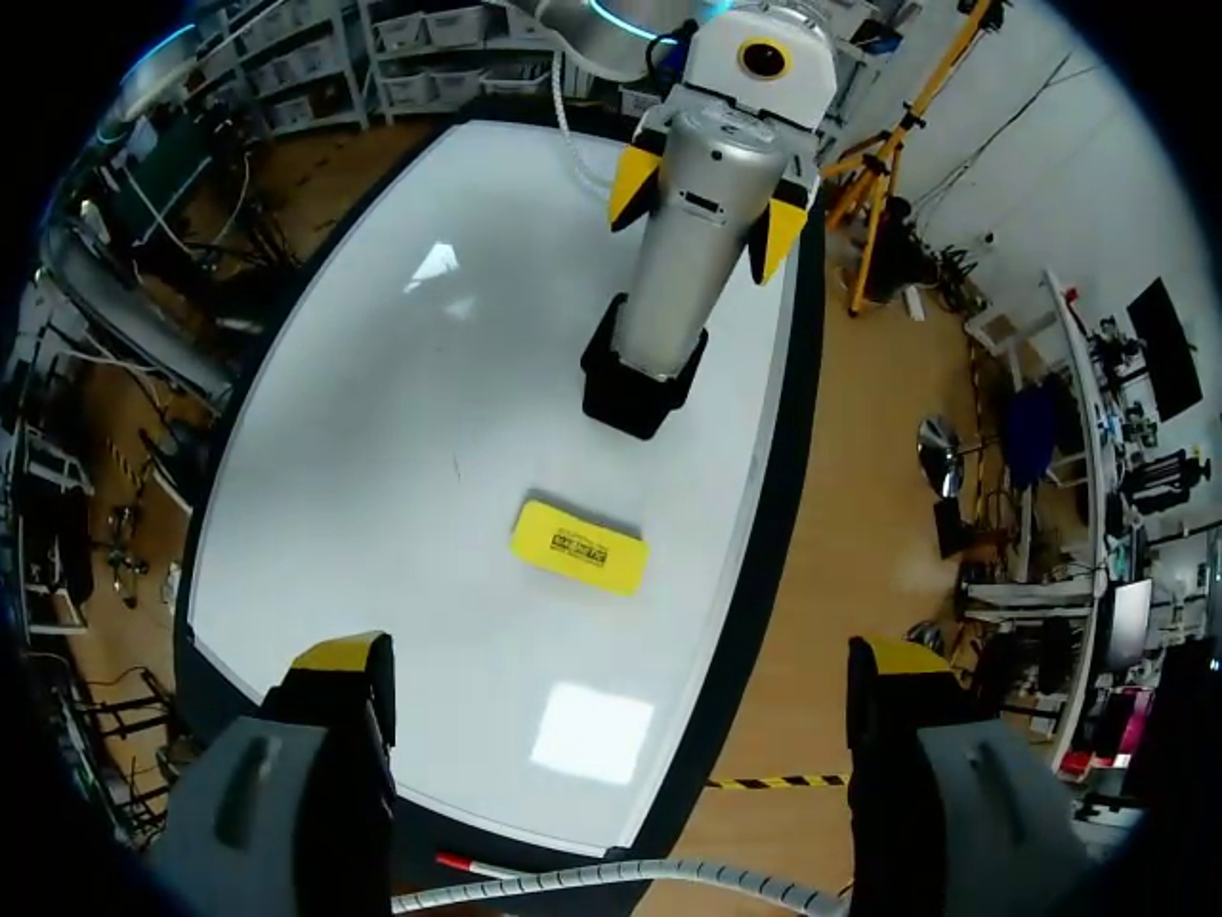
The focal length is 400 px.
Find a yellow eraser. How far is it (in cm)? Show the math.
Pixel: (596, 554)
Edges: (516, 525), (643, 573)
Span in pixels = √((643 - 516)² + (573 - 525)²) = 136 px
True span ≈ 11.0 cm
Depth = focal length × true span / span in pixels = 400 × 11.0 / 136 = 32.4 cm
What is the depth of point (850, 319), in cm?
145.5
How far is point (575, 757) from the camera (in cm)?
30.1
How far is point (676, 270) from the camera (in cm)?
17.6
